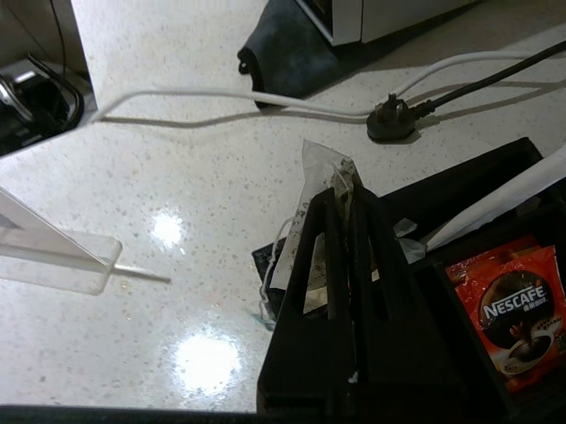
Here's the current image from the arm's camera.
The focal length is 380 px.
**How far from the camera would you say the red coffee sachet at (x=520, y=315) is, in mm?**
195mm

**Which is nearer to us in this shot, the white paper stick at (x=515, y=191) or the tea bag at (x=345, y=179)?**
the tea bag

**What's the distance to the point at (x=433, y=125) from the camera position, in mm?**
321mm

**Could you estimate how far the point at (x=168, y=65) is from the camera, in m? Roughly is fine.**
0.39m

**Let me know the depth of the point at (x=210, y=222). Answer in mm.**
294mm

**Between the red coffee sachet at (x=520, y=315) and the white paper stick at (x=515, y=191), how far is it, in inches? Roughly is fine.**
3in

